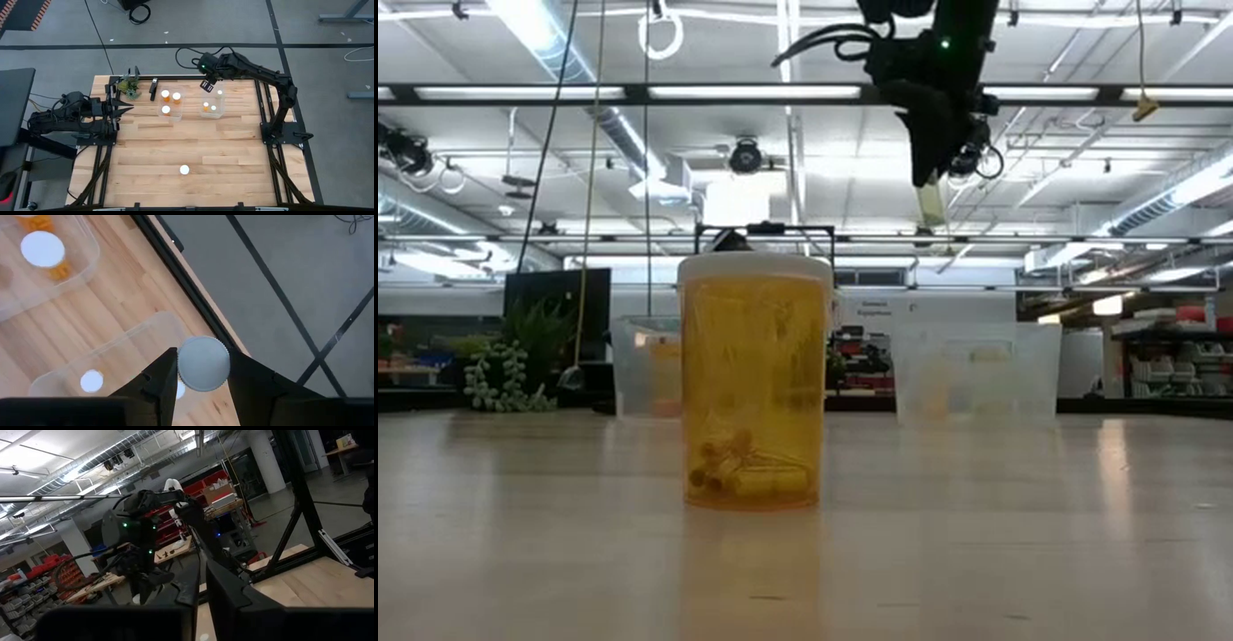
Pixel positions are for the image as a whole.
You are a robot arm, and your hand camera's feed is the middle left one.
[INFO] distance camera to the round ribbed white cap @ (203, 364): 10 cm
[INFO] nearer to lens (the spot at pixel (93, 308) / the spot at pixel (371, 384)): The spot at pixel (93, 308)
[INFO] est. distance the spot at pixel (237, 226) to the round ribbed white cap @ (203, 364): 154 cm
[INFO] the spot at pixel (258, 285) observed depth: 143 cm
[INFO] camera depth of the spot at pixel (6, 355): 28 cm
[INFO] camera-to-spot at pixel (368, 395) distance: 169 cm
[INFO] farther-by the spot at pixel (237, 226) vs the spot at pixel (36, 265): 119 cm
